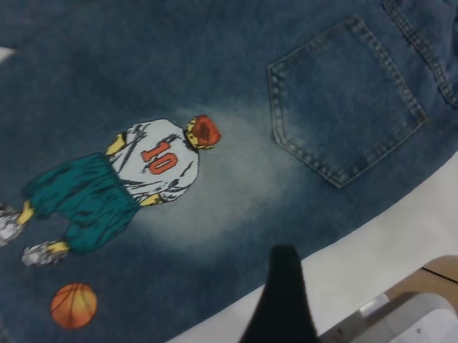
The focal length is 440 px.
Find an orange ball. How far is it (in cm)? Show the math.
Position in the image: (74, 304)
Endpoints: (59, 290), (89, 321)
Size in the image = sqrt((89 - 59)^2 + (321 - 290)^2) = 43 px
Physical size: about 2.5 cm
Depth = focal length * physical size / size in the image = 440 * 2.5 / 43 = 25.6 cm
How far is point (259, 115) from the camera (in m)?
0.316
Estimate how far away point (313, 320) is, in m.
0.298
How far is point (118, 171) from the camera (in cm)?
28.1
